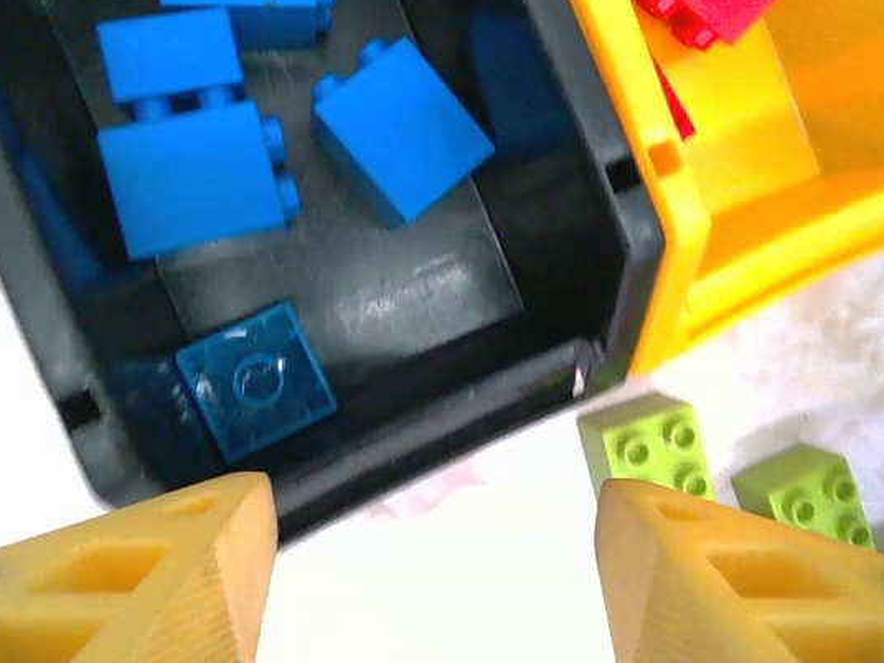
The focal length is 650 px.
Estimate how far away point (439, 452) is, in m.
0.171
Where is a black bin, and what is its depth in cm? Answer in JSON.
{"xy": [459, 325], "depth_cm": 20.4}
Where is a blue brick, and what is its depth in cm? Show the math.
Position in the image: (253, 375)
Endpoints: (201, 409), (314, 354)
Span in the image = √((314 - 201)² + (409 - 354)²) = 126 px
Actual span ≈ 3.2 cm
Depth = focal length × actual span / span in the image = 650 × 3.2 / 126 = 16.5 cm
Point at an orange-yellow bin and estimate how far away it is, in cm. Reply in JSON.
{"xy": [828, 152], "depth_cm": 22.4}
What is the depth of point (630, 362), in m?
0.174
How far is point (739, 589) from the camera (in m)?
0.072
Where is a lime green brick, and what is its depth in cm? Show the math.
Position in the image: (645, 439)
Endpoints: (589, 468), (700, 442)
Span in the image = √((700 - 589)² + (468 - 442)²) = 114 px
Actual span ≈ 3.5 cm
Depth = focal length × actual span / span in the image = 650 × 3.5 / 114 = 20.0 cm
